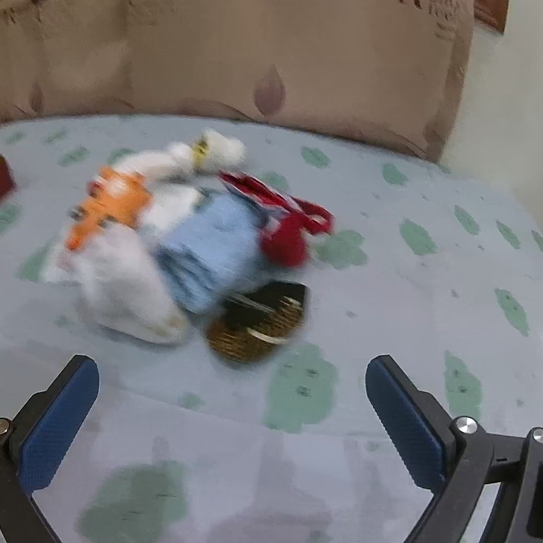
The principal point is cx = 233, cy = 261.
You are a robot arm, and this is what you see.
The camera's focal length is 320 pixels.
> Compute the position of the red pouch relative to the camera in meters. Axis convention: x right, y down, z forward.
0.038, -0.025, 0.224
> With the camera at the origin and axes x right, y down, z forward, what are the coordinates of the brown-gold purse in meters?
0.017, 0.038, 0.197
